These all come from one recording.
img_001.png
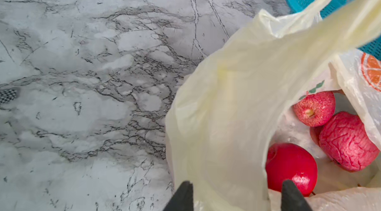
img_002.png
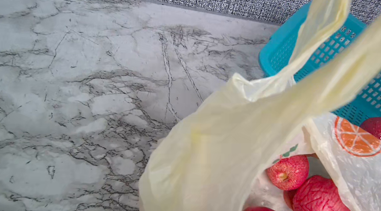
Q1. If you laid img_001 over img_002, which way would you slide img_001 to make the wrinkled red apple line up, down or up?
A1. down

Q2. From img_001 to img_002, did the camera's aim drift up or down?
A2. up

